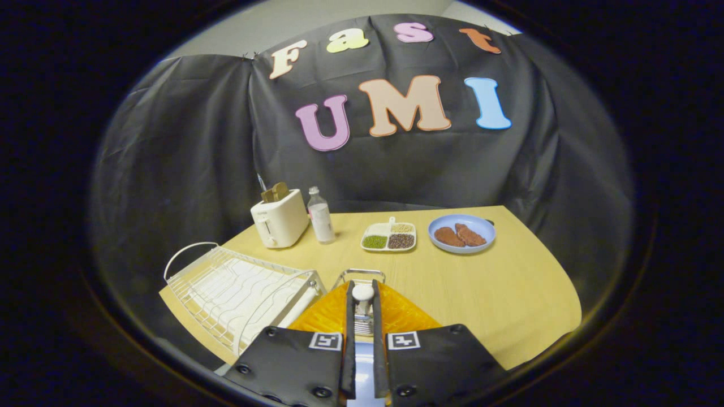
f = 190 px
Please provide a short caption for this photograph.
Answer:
Gripper facing a tabletop kitchen scene
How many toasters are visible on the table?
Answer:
There is one toaster on the table.
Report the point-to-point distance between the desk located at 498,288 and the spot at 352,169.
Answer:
about 30.5 inches
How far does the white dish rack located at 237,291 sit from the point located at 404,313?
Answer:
about 18.1 inches
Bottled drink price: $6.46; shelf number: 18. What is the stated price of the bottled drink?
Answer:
The stated price of the bottled drink is $6.46.
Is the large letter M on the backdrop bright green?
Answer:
No, it is tan or light orange.
